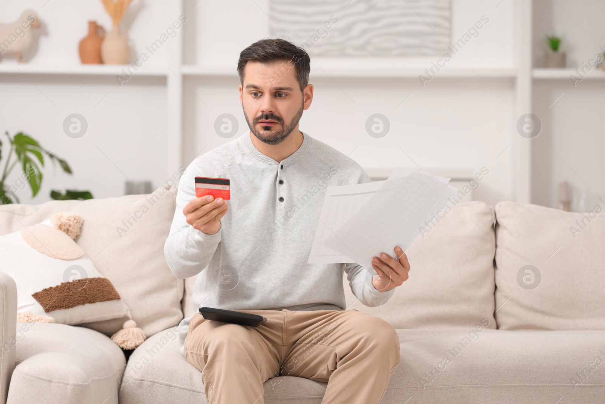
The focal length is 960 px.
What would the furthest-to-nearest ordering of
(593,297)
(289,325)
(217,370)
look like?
(593,297), (289,325), (217,370)

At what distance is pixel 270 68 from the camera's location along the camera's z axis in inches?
111

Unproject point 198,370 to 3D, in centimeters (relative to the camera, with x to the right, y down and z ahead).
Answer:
(-28, 45, 254)

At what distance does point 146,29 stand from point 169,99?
0.52 metres

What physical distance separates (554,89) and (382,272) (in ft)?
11.7

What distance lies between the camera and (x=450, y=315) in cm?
340

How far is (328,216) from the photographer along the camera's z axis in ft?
7.66

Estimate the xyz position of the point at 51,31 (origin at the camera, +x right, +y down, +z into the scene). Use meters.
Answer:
(-1.47, -1.00, 5.63)

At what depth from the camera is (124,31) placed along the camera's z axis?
5.63 m

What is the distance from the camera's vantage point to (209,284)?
280 centimetres

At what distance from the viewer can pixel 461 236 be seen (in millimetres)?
3572

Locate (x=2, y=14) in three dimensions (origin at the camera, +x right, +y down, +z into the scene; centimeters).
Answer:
(-175, -109, 560)

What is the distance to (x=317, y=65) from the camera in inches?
219

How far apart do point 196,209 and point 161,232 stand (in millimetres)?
1264

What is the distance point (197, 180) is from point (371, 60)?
3562 millimetres

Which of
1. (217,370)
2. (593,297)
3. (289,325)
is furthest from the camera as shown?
(593,297)

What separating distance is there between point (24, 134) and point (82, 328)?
8.42ft

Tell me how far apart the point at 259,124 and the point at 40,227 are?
3.16 ft

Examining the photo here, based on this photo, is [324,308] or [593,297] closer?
[324,308]

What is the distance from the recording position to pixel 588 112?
18.7ft

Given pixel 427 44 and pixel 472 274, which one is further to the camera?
pixel 427 44

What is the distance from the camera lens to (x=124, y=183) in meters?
5.73
